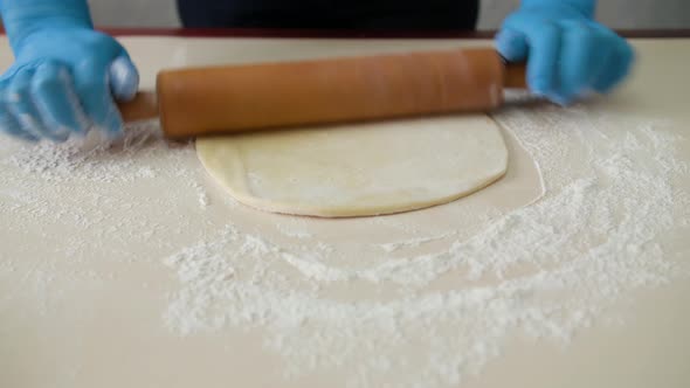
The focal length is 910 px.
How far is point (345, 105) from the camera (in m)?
0.821
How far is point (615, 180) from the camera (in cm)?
76.8
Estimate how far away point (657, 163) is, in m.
0.793
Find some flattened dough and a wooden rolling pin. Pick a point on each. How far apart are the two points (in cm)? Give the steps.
Flattened dough: pixel (358, 165), depth ≈ 77.9 cm
Wooden rolling pin: pixel (326, 90), depth ≈ 81.6 cm
Offset across the image ≈ 7.4 cm
Depth offset = 81.6 - 77.9 = 3.7 cm
Distance = sqrt(offset across the image^2 + depth offset^2) = sqrt(7.4^2 + 3.7^2) = 8.3 cm
